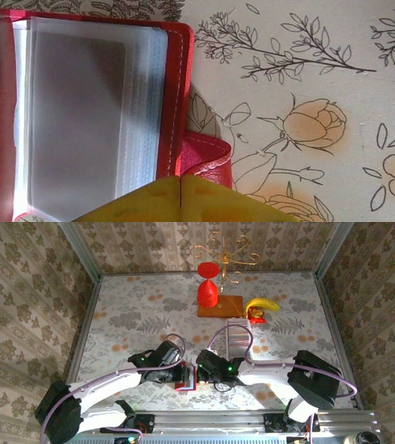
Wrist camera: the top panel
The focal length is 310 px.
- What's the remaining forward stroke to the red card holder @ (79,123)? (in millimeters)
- 40 mm
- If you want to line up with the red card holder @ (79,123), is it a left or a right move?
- left
